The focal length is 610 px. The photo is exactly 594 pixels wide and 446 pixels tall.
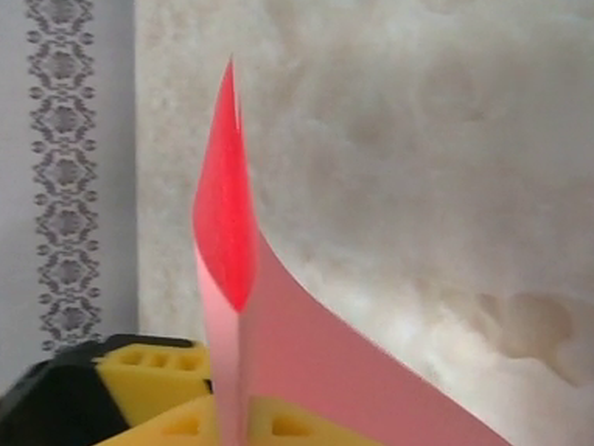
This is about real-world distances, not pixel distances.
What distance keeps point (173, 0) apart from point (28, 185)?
283mm

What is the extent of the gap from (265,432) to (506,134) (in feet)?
0.561

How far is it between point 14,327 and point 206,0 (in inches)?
17.73

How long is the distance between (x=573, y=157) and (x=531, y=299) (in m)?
0.051

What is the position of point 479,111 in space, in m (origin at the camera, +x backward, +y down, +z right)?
(-0.230, -0.041, 0.066)

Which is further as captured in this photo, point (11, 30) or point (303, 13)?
point (11, 30)

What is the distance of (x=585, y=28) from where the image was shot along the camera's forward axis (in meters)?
0.191

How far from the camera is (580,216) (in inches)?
7.83

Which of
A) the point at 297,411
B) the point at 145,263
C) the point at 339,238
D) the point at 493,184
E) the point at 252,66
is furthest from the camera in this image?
the point at 145,263

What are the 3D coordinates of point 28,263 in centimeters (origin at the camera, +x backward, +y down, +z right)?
(-67.3, 4.6, -30.6)

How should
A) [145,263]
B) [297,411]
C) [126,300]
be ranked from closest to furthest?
[297,411], [145,263], [126,300]

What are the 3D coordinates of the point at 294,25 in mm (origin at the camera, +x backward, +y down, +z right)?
(-338, -110, -2)

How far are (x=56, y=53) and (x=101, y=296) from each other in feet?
0.943

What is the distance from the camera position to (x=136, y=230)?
2.383 feet

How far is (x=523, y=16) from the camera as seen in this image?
20.9 centimetres

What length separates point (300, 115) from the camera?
0.342m

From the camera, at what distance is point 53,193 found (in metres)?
0.670

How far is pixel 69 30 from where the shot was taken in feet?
2.101

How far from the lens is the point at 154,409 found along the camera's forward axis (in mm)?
234

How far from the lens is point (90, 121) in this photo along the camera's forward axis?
67.3 centimetres

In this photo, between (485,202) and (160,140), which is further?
(160,140)

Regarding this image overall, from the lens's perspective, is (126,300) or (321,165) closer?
(321,165)

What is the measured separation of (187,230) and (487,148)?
0.343m
